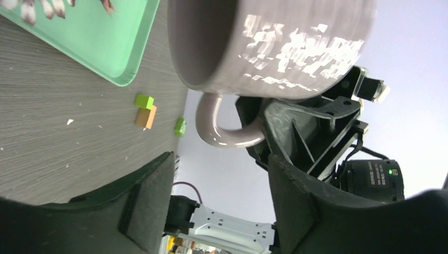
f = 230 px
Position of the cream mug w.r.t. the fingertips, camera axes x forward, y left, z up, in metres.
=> (-0.050, -0.022, 0.052)
